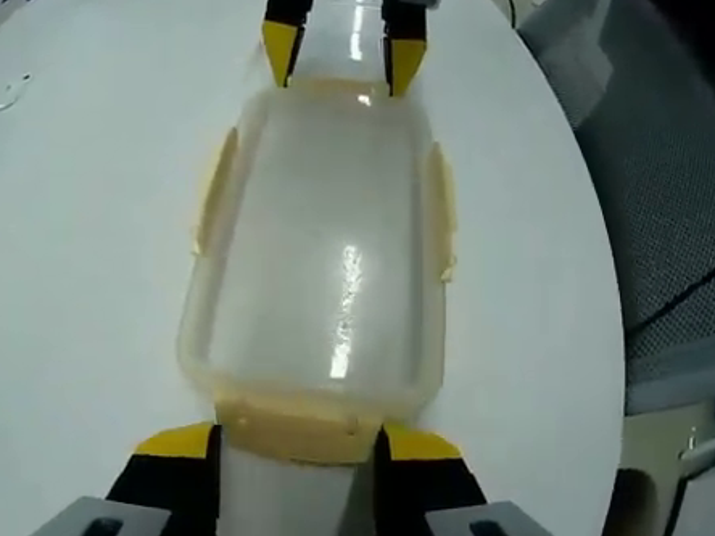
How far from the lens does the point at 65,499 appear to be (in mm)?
91

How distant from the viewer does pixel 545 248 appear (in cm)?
18.6

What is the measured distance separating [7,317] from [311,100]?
24.0 cm

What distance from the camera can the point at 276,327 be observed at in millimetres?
141

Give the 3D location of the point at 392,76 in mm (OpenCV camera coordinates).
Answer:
(24, -111, 176)

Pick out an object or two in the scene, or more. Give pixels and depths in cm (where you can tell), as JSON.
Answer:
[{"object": "white desk", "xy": [31, 274], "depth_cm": 13.3}, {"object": "clear food container", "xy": [322, 258]}, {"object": "grey mesh chair", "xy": [667, 177]}]

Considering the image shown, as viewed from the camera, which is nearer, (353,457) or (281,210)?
(353,457)

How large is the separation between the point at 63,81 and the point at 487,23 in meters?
0.48

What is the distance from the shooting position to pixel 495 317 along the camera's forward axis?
6.44 inches

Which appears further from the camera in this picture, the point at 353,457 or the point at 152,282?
the point at 152,282

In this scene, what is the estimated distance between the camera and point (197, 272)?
147 millimetres

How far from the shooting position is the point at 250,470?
0.12 m

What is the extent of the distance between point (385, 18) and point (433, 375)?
0.18 meters

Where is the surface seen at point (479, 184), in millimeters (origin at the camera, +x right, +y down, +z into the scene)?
(76, -51, 197)

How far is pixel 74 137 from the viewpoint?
0.578 ft

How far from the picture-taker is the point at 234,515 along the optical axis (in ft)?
0.36

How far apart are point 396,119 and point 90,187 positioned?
0.653 feet

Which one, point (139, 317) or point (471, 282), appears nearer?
point (139, 317)
